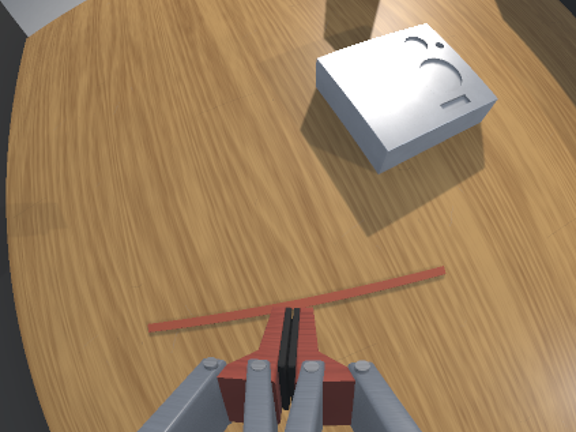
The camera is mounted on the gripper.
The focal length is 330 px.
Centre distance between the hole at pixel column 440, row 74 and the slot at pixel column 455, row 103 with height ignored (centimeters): 4.0
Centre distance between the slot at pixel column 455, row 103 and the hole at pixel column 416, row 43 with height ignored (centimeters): 9.0
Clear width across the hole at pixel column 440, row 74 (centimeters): 5.0
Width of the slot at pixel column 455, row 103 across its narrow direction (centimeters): 1.1
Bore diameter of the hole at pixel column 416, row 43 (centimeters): 2.8
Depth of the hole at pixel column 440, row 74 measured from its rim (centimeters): 0.4
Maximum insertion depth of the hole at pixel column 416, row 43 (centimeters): 0.5
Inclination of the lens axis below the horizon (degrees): 71
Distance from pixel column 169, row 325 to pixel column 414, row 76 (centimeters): 35.1
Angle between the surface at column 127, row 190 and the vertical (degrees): 90
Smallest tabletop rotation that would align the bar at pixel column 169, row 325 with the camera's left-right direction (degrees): 10
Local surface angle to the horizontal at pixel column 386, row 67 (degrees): 0
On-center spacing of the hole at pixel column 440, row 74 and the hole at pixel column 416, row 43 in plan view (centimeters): 5.0
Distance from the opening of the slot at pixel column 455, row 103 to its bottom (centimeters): 0.4
